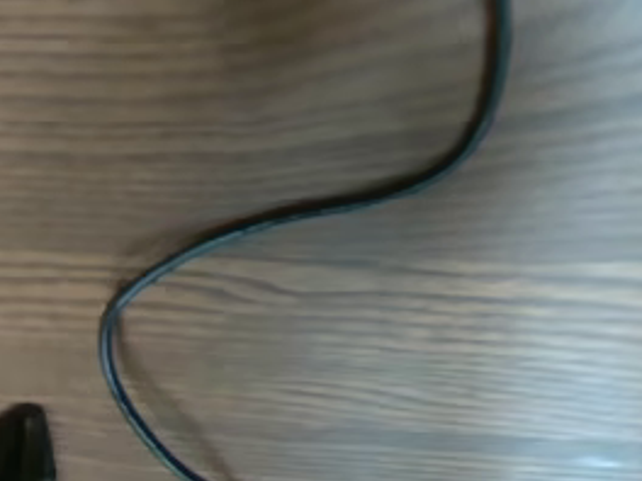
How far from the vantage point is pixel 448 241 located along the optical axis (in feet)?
0.889

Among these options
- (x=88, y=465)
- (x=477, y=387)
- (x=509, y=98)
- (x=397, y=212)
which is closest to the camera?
(x=509, y=98)

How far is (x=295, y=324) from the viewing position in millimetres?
298

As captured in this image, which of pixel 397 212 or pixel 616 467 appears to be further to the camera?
pixel 616 467

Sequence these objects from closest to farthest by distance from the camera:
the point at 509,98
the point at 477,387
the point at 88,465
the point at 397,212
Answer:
1. the point at 509,98
2. the point at 397,212
3. the point at 477,387
4. the point at 88,465

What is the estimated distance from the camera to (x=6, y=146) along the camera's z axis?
0.292 meters

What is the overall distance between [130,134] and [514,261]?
14.0 cm

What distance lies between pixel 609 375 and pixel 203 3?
19.0 cm

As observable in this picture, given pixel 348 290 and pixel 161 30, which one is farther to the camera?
pixel 348 290

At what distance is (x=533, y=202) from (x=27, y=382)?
216mm

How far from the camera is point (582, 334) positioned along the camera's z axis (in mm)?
275

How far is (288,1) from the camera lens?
0.248 m

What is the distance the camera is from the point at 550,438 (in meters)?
0.297

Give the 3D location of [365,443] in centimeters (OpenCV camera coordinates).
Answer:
(1.8, 7.8, 31.4)

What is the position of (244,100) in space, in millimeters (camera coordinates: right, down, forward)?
(-25, -47, 265)

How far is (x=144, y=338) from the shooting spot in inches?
12.40

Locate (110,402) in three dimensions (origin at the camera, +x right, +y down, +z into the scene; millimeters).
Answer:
(-84, 64, 332)

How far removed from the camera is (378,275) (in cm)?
28.2

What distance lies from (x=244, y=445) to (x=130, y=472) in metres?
0.054

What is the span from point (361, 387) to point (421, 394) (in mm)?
23

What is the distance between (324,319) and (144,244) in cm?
7.1

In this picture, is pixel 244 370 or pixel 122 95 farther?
pixel 244 370

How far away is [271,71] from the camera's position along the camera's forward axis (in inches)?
10.19
